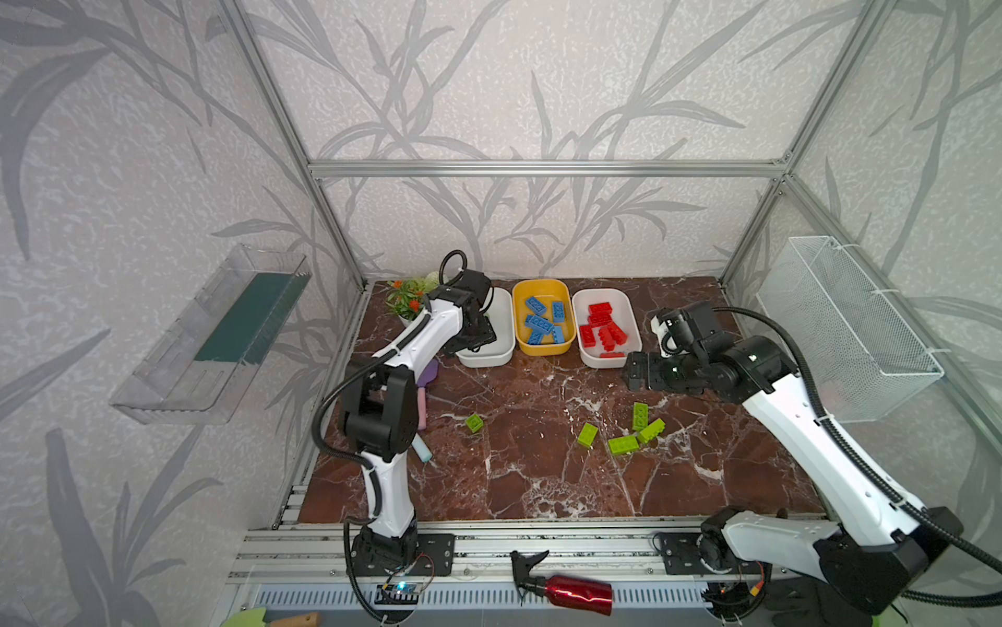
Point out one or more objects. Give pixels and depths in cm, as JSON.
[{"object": "small green lego brick", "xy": [588, 433], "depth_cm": 90.1}, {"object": "white wire mesh basket", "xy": [884, 371], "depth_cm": 59.8}, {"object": "red spray bottle", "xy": [557, 589], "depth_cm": 68.0}]
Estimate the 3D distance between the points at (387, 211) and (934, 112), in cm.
115.8
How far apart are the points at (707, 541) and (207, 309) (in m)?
0.966
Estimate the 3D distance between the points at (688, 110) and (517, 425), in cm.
83.1
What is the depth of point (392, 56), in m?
0.795
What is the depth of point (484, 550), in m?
0.766
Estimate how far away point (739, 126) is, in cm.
90.9
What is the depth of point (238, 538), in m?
0.761
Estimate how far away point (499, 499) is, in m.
0.823
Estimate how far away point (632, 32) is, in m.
0.765
